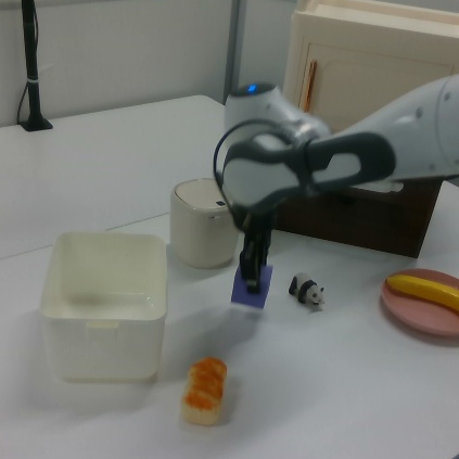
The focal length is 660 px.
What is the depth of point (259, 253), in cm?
109.5
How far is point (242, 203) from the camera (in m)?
0.89
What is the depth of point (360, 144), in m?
0.75
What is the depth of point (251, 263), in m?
1.05
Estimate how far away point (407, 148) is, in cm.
73.7
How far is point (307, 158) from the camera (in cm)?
79.9
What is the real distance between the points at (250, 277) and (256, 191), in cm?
25.4
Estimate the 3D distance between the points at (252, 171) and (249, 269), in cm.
25.1
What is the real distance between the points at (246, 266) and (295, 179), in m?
0.28
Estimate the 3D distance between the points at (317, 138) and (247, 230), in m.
0.21
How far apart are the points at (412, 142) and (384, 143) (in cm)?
3.0
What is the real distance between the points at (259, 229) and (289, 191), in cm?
22.1
